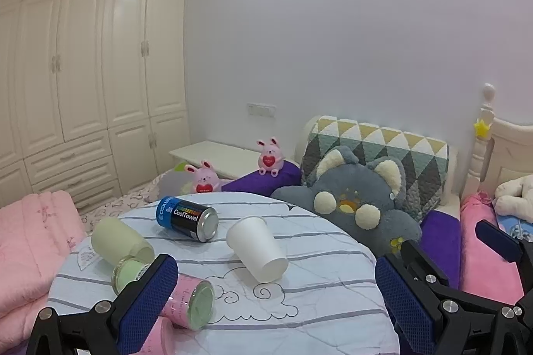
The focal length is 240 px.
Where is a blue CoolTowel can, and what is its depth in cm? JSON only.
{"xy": [187, 217], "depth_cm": 39.7}
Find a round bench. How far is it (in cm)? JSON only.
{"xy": [265, 350], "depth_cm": 22.7}
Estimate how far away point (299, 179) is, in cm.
112.7
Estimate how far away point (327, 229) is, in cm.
44.9
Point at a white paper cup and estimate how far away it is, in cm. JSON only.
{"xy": [257, 248], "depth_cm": 32.6}
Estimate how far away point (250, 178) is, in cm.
100.9
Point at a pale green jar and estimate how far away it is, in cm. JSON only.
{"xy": [129, 273], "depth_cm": 25.4}
